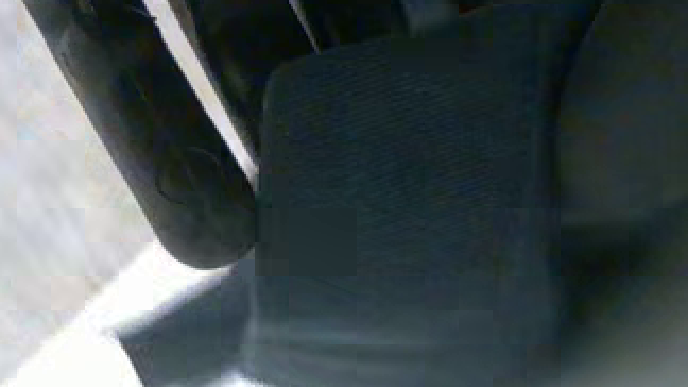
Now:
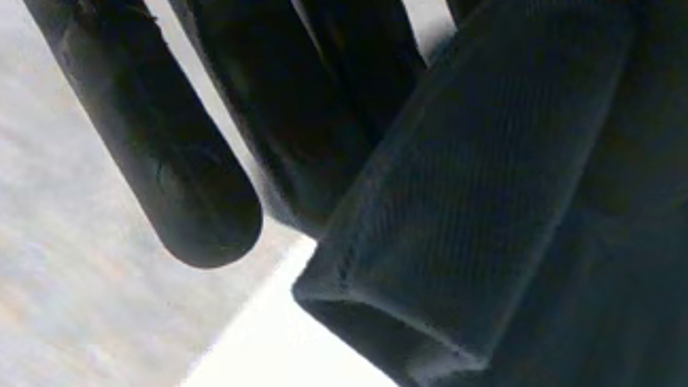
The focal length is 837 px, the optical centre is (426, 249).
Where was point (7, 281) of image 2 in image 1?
out of view
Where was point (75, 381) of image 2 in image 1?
[49, 221]
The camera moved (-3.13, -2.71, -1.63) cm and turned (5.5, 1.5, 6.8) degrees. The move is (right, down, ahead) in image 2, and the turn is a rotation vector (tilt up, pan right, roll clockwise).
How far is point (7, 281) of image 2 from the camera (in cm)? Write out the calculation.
Match in image 1: out of view, so can't triangulate
Estimated depth ≈ 61.9 cm
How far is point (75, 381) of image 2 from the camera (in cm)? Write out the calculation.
Match in image 1: (49, 221)
Lens distortion: small
Without the rotation = (49, 221) rotated by (-5.5, -1.5, -6.8) degrees = (25, 348)
Shift in x = 25 - 75 = -50 px
Pixels from centre = 25 - 426 = -401 px
Depth = (focal length · move right - pixels from centre · move ahead) / shift = (837 · (-3.13) - (-401) · (-1.63)) / (-50) = (-2619.81 - 653.63) / (-50) = -3273.44 / (-50) = 65.5 cm
